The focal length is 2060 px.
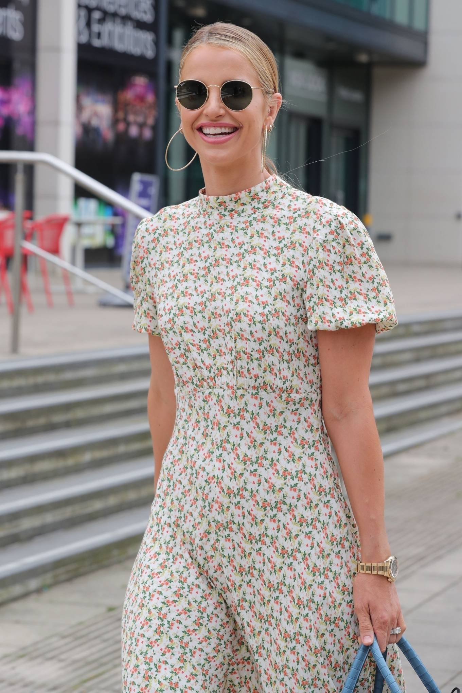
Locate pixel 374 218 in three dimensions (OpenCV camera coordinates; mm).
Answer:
(3167, -2823, 45442)

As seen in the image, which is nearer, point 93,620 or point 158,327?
point 158,327

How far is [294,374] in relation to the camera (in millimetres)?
3562

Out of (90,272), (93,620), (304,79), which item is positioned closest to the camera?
(93,620)

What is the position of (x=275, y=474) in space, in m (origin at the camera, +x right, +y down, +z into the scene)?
(0.08, 0.22, 3.54)

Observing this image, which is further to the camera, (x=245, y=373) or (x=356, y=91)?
(x=356, y=91)

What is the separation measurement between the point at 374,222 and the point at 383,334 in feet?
92.3

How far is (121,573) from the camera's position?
9.21 metres

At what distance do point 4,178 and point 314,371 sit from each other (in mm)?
23314

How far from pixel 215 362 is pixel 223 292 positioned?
126mm

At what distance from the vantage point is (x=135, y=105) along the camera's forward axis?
30.5m

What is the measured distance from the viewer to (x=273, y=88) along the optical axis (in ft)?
12.5

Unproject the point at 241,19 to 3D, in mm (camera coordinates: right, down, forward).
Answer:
(172, -5432, 34263)

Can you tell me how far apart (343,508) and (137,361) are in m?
9.34

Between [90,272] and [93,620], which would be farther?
[90,272]

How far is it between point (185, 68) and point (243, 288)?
457 mm

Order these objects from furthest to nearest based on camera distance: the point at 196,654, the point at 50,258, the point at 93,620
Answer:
the point at 50,258 → the point at 93,620 → the point at 196,654

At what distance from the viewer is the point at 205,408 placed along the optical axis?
366 cm

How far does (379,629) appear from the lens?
11.5 feet

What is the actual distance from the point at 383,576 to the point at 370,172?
138ft

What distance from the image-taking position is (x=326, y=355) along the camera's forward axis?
355 centimetres

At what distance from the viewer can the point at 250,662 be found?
3691mm

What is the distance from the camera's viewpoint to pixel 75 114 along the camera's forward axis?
2817 cm
